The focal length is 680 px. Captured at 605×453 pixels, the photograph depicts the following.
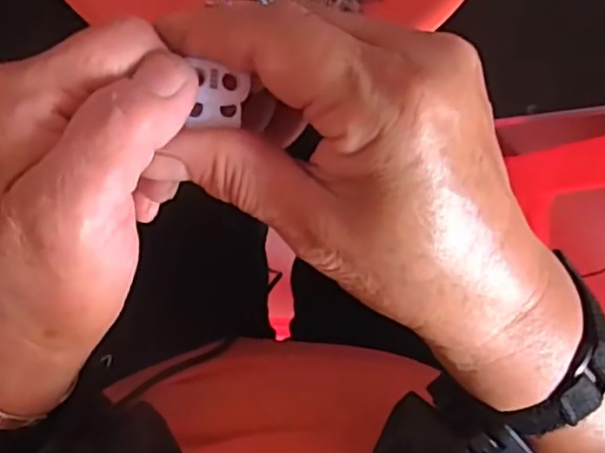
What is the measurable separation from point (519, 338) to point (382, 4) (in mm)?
147

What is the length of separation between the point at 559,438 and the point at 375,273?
0.12m

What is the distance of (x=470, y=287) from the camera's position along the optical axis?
0.20m

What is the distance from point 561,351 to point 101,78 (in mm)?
170

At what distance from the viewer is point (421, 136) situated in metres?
0.17

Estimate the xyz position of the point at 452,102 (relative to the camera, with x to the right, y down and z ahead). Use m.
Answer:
(0.039, -0.032, 0.176)

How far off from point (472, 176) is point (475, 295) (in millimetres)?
37

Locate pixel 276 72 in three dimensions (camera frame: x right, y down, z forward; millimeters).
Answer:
(-7, -40, 178)

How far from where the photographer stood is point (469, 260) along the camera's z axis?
194 millimetres

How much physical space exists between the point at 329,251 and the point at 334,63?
54 millimetres

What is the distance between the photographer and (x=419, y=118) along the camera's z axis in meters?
0.17

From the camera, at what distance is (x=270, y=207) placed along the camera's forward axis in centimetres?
19.9

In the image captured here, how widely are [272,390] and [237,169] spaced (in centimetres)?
15.7

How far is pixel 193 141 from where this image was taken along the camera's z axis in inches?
7.83

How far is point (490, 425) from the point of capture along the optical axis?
234 millimetres

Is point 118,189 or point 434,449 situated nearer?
point 118,189

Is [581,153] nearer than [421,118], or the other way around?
[421,118]

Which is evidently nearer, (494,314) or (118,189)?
(118,189)

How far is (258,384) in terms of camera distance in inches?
12.94

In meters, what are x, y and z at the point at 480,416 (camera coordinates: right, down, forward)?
(0.063, 0.068, 0.237)

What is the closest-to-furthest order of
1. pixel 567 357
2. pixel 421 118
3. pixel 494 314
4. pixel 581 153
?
pixel 421 118 < pixel 494 314 < pixel 567 357 < pixel 581 153

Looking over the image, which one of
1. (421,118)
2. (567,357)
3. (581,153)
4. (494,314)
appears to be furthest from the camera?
(581,153)

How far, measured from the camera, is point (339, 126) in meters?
0.17
